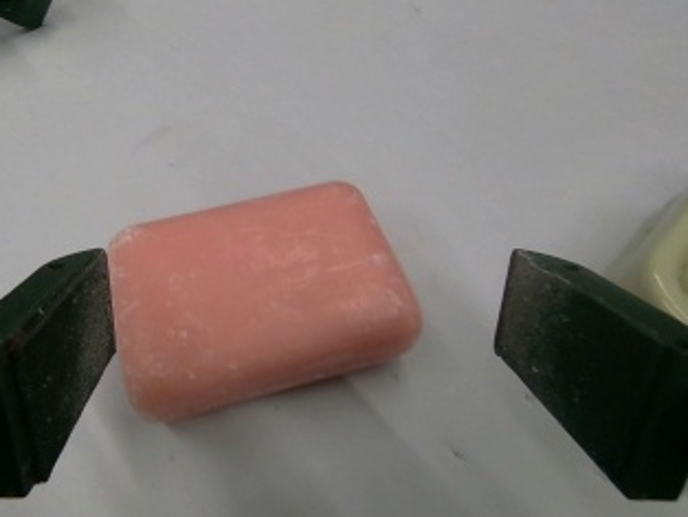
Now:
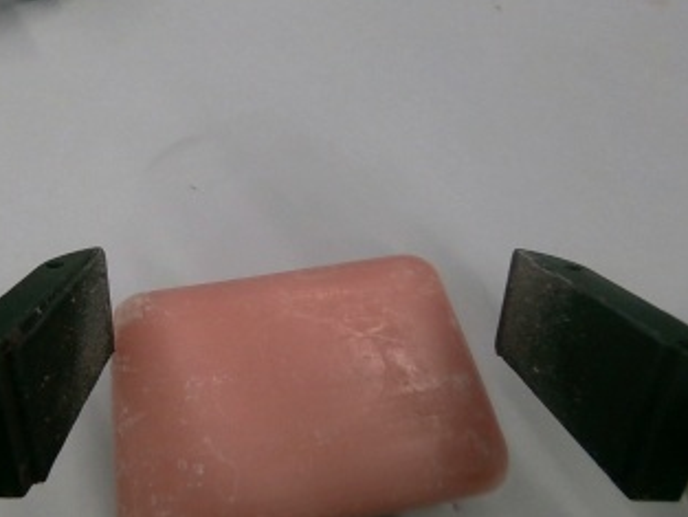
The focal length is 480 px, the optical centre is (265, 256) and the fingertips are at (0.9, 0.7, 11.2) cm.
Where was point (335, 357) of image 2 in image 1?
[282, 252]
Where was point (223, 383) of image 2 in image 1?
[197, 277]
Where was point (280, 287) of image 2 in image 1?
[238, 210]
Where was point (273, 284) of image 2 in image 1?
[233, 209]
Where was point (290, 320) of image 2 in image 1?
[247, 230]
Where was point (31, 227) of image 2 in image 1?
[38, 209]
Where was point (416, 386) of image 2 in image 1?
[345, 264]
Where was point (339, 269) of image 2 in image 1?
[283, 195]
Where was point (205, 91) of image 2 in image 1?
[176, 90]
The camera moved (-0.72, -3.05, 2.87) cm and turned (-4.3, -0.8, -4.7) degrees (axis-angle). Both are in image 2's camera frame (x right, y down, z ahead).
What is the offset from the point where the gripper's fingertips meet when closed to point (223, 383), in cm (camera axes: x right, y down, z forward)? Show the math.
Same point in image 1: (197, 277)
Lens distortion: small
Corrected for the turn = (197, 277) rotated by (4.3, 0.8, 4.7) degrees = (204, 236)
Disparity in y = 236 - 383 = -147 px
Pixels from centre = 236 - 256 = -20 px
Depth = (focal length * move down - pixels from centre * move ahead) / disparity = (480 * (-3.05) - (-20) * 2.87) / (-147) = (-1464 - (-57.4)) / (-147) = -1406.6 / (-147) = 9.6 cm
Right of the camera = (x - centre x) * depth / focal length = (223 - 265) * 9.6 / 480 = -0.8 cm
Down from the camera = (y - centre y) * depth / focal length = (383 - 256) * 9.6 / 480 = 2.5 cm
From the fingertips = (right, down, depth) - fingertips = (-0.8, 2.5, 9.6) - (0.9, 0.7, 11.2) = (-1.7, 1.8, -1.6) cm
Between the fingers? maybe
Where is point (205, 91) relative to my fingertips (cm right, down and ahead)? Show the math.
Same point in image 1: (176, 90)
Lens distortion: small
Corrected for the turn = (176, 90) rotated by (4.3, 0.8, 4.7) degrees = (196, 42)
Disparity in y = 42 - 91 = -49 px
Pixels from centre = 42 - 256 = -214 px
Depth = (focal length * move down - pixels from centre * move ahead) / disparity = (480 * (-3.05) - (-214) * 2.87) / (-49) = (-1464 - (-614.18)) / (-49) = -849.82 / (-49) = 17.3 cm
Right of the camera = (x - centre x) * depth / focal length = (205 - 265) * 17.3 / 480 = -2.2 cm
Down from the camera = (y - centre y) * depth / focal length = (91 - 256) * 17.3 / 480 = -5.9 cm
From the fingertips = (right, down, depth) - fingertips = (-2.2, -5.9, 17.3) - (0.9, 0.7, 11.2) = (-3.1, -6.6, 6.1) cm
Between the fingers? no
